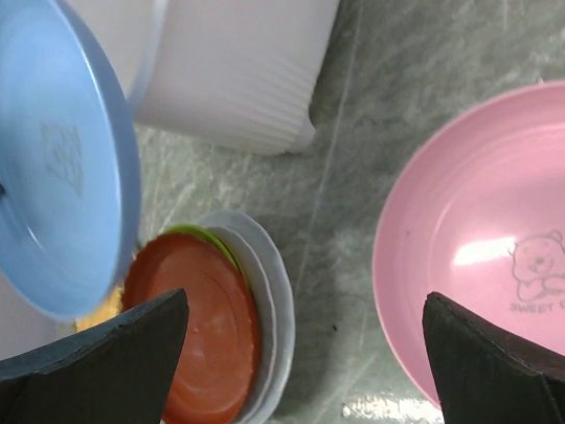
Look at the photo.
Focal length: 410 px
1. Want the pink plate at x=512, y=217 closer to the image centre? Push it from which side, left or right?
right
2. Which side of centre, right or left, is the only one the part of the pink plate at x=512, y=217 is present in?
right
